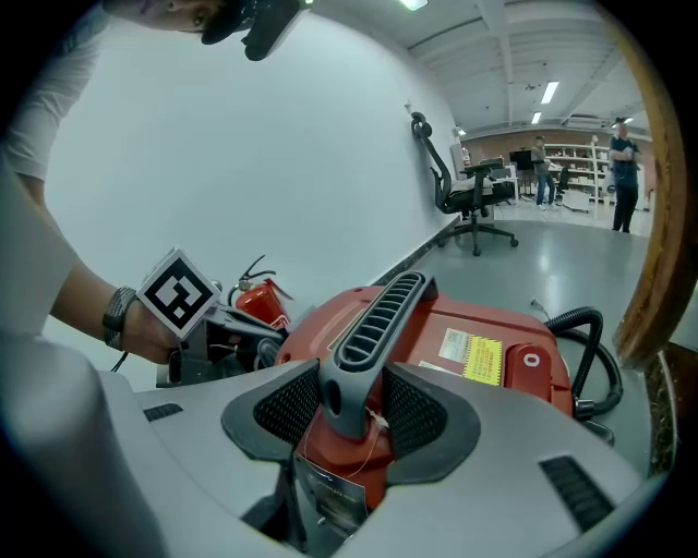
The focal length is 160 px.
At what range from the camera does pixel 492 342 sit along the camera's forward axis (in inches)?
3.85

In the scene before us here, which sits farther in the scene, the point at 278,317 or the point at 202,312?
the point at 278,317

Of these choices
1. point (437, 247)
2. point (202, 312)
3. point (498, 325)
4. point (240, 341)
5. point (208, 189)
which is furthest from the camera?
point (437, 247)

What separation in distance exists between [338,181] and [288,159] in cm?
24.9

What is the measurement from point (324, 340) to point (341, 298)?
2.88 inches

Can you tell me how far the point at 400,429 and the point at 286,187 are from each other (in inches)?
28.23

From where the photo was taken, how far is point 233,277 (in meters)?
0.497

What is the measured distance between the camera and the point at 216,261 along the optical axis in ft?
1.490

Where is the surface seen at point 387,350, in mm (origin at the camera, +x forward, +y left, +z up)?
(94, -23, -42)

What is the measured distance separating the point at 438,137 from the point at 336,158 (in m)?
1.631

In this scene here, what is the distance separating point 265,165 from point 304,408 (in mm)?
709

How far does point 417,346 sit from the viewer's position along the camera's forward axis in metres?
0.122

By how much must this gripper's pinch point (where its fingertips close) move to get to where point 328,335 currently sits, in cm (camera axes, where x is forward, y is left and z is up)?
(4.3, 1.3, 0.2)

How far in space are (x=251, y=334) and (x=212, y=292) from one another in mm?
76

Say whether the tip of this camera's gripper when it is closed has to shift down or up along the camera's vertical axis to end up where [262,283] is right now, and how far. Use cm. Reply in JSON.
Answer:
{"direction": "up", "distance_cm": 4.3}

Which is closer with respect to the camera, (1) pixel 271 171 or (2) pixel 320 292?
(1) pixel 271 171

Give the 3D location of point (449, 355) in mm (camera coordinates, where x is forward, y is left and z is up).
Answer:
(105, -74, -56)

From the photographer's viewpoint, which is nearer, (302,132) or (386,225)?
(302,132)

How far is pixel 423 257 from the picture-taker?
4.203 ft

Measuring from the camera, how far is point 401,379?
0.080 m

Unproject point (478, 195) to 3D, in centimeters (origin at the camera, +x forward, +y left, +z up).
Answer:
(86.3, -86.0, 57.1)

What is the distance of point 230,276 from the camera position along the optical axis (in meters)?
0.490

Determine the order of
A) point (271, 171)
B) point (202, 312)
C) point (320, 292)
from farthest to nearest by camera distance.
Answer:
point (320, 292) > point (271, 171) > point (202, 312)

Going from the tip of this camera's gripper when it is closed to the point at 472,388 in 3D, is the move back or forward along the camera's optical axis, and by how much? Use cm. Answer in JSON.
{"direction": "back", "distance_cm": 4.8}

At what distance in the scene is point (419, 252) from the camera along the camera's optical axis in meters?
1.240

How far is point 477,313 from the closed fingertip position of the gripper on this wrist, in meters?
0.123

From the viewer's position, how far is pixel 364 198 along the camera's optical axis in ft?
2.691
